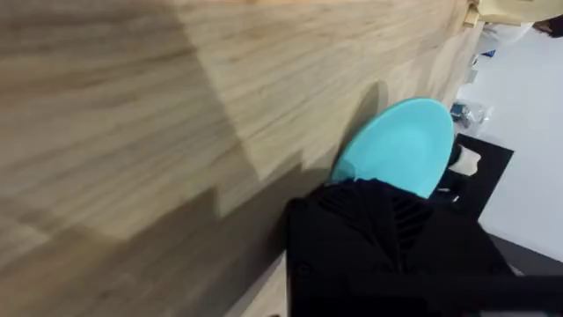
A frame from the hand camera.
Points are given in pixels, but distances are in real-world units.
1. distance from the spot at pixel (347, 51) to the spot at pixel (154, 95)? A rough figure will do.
Roughly 0.11 m.
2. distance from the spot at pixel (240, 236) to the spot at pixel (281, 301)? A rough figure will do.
Roughly 0.10 m.
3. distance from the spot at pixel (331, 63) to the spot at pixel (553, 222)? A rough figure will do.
Roughly 2.40 m.
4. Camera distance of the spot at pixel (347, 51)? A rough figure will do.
0.15 m or so.
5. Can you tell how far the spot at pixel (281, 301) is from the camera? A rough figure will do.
I'd estimate 0.21 m.
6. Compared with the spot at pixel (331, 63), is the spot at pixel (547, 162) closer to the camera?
no
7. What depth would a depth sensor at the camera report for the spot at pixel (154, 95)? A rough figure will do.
Maybe 0.07 m.
